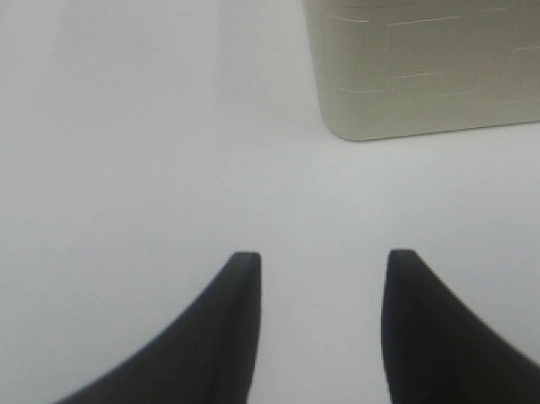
Report the horizontal and vertical correction that brings the gripper in line with the bin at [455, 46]. In centimeters, please. Reply in plain English.
Answer:
Pointing the fingers straight at the bin calls for a shift of 9.3 cm right and 0.6 cm up.
So how far away from us is the bin in this picture (centimeters)? Reply in plain English.
Answer:
The estimated depth of the bin from the camera is 36.0 cm.
